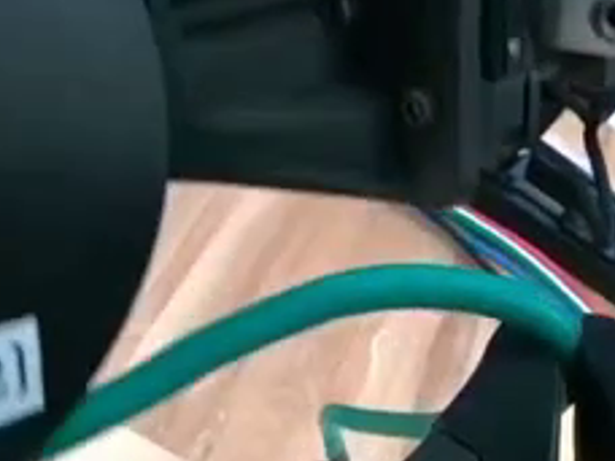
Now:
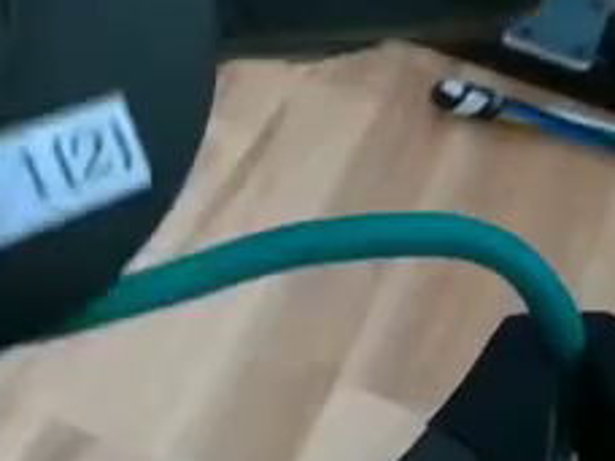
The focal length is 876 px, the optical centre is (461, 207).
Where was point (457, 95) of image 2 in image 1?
hidden
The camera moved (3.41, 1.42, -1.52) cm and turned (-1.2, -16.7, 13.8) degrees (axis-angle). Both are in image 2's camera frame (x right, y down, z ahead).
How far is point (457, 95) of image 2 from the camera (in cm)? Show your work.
In image 1: hidden, so can't triangulate
Depth ~ 46.0 cm
